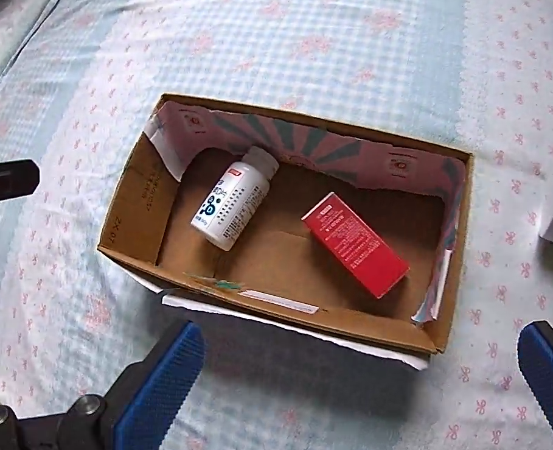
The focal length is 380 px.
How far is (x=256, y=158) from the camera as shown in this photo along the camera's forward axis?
0.366 metres

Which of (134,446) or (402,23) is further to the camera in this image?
(402,23)

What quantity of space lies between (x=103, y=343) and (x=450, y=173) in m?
0.409

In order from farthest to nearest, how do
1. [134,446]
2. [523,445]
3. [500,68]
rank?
[500,68] → [523,445] → [134,446]

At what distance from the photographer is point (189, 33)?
50.1cm

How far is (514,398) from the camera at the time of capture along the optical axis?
277 millimetres

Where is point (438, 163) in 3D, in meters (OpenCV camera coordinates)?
(0.138, -0.053, 0.298)

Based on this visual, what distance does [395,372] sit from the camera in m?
0.316

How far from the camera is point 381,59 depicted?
426mm

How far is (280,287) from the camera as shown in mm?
358

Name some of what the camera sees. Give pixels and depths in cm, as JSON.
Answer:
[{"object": "white vitamin bottle", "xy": [232, 203], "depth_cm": 34.7}, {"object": "open cardboard box", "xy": [133, 217], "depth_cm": 35.1}, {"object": "red carton", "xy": [358, 243], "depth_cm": 31.2}]

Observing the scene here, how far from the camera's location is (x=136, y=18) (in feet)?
1.798

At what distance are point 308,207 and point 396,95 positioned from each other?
17.4 cm

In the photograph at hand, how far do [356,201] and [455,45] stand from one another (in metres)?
0.270

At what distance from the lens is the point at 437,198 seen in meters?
0.341

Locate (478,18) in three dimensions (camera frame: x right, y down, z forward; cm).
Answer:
(27.8, -30.2, 42.4)

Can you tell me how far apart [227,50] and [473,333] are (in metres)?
0.455

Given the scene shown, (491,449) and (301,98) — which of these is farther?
(301,98)
